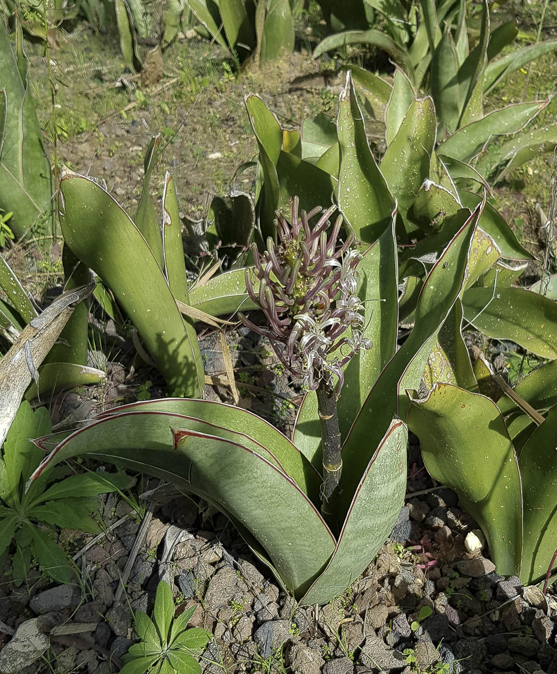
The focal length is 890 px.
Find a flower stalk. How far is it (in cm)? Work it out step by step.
Position in the image: (313, 316)
Edge pixels: (294, 197), (333, 523)
Span in the image = √((333 - 294)² + (523 - 197)²) = 328 px
Actual span ≈ 33.1 cm
Depth = focal length · actual span / span in the image = 890 · 33.1 / 328 = 89.8 cm
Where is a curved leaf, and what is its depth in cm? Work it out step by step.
Position in the image: (131, 278)
Edge pixels: (66, 175), (199, 394)
Span in the image = √((199 - 66)² + (394 - 175)²) = 256 px
Actual span ≈ 34.1 cm
Depth = focal length · actual span / span in the image = 890 · 34.1 / 256 = 118.6 cm
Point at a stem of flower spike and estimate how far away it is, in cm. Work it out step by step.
Position in the image: (329, 449)
Edge pixels: (326, 379), (334, 529)
Span in the image = √((334 - 326)² + (529 - 379)²) = 150 px
Actual span ≈ 17.2 cm
Depth = focal length · actual span / span in the image = 890 · 17.2 / 150 = 102.1 cm
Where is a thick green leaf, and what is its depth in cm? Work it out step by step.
Position in the image: (407, 357)
Edge pixels: (344, 502), (478, 213)
Span in the image = √((478 - 344)² + (502 - 213)²) = 319 px
Actual span ≈ 38.4 cm
Depth = focal length · actual span / span in the image = 890 · 38.4 / 319 = 107.1 cm
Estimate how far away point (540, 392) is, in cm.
119.2
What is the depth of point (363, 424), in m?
1.107
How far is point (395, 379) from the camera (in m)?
1.082
